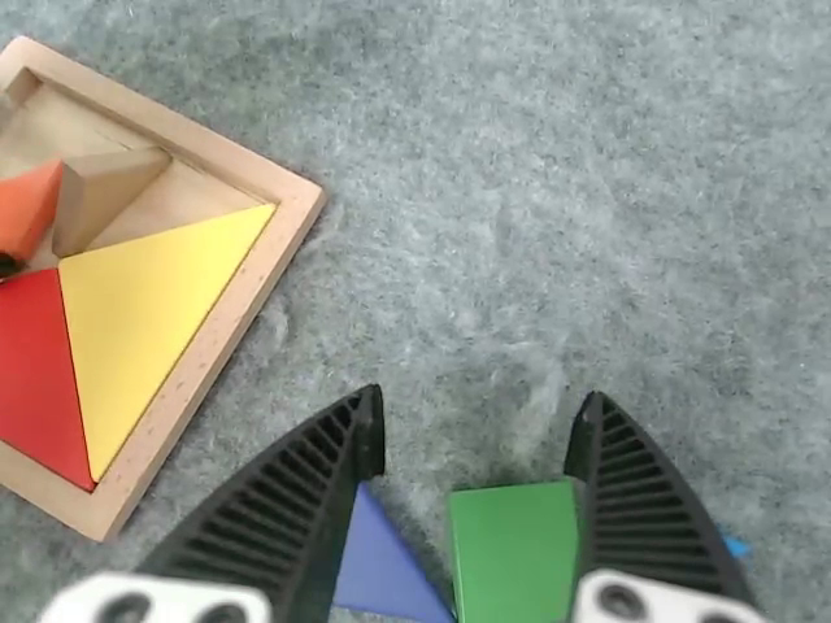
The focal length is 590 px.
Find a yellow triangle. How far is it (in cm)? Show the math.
Pixel: (139, 295)
Endpoints: (59, 262), (186, 344)
Size in the image = sqrt((186 - 59)^2 + (344 - 262)^2) = 151 px
Real size ≈ 5.1 cm
Depth = focal length * real size / size in the image = 590 * 5.1 / 151 = 19.9 cm
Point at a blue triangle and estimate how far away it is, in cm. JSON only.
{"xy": [382, 580], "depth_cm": 17.2}
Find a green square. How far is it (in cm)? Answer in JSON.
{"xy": [514, 532], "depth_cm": 17.2}
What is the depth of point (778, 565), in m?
0.18
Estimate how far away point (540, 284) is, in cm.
19.9
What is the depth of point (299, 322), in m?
0.20
